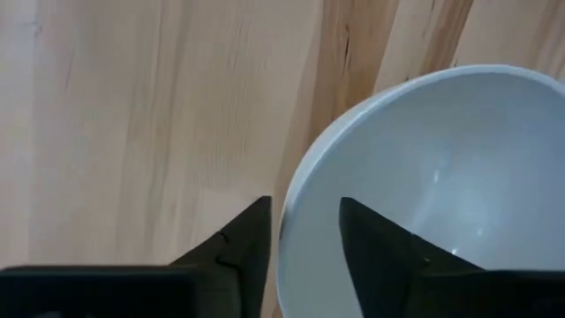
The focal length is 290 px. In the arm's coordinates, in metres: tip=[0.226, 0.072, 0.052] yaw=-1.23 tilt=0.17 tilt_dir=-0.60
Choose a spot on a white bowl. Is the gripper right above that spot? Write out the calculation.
White bowl: at (444, 151)
Spot straight below the gripper: (305, 201)
Gap right in the picture ≈ 0.070 m
Gap up in the picture ≈ 0.017 m
Picture right, in the arm's axes = (cos(yaw), sin(yaw)) = (cos(-1.23), sin(-1.23)) = (0.334, -0.942)
Picture up, in the arm's axes = (-sin(yaw), cos(yaw)) = (0.942, 0.334)
Move = gap right × picture right + gap up × picture up = 0.070 × (0.334, -0.942) + 0.017 × (0.942, 0.334) = (0.039, -0.060) m
Target = tip + move = (0.226, 0.072) + (0.039, -0.060) = (0.265, 0.012) m
Length of the move = √(0.039² + (-0.060)²) = 0.072 m
Lined up (within 0.02 m)? 0.072 ≥ 0.02, so no
